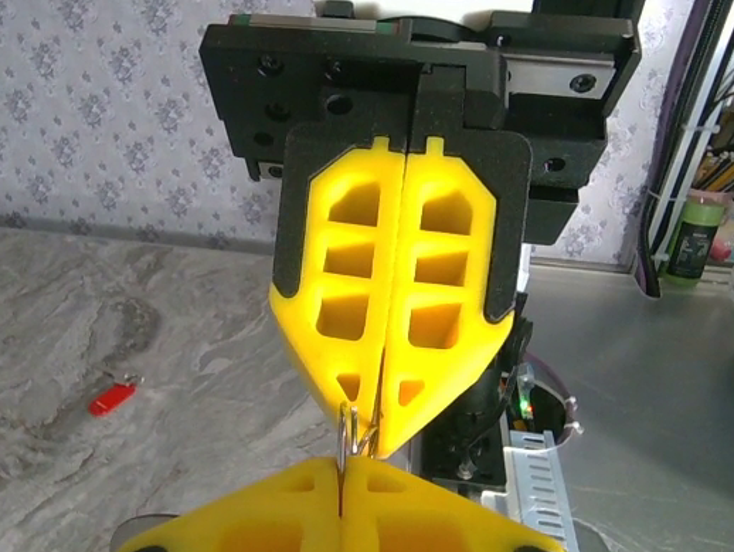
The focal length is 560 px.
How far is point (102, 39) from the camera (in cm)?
73.3
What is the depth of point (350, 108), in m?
0.130
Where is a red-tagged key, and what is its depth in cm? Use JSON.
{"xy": [119, 390], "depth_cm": 53.7}
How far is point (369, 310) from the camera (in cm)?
11.6
